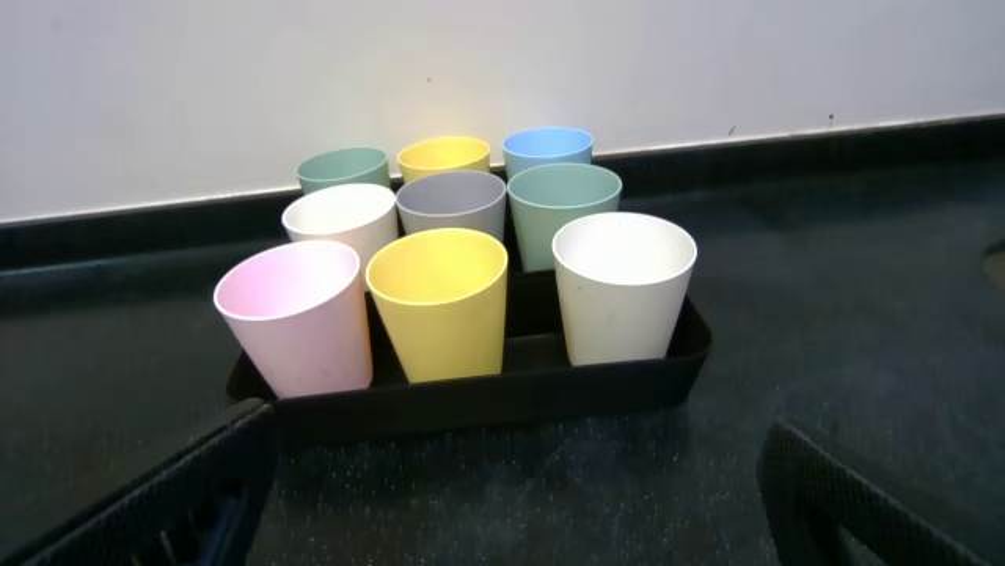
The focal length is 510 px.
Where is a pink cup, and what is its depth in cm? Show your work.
Position in the image: (296, 321)
Endpoints: (229, 326), (367, 311)
Apparent span = √((367 - 229)² + (326 - 311)²) = 139 px
Actual span ≈ 7.1 cm
Distance = focal length · actual span / apparent span = 510 · 7.1 / 139 = 26.1 cm
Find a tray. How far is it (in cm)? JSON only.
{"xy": [470, 400], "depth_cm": 28.1}
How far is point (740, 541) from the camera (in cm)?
22.8
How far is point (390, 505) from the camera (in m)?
0.257
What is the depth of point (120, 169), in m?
0.527
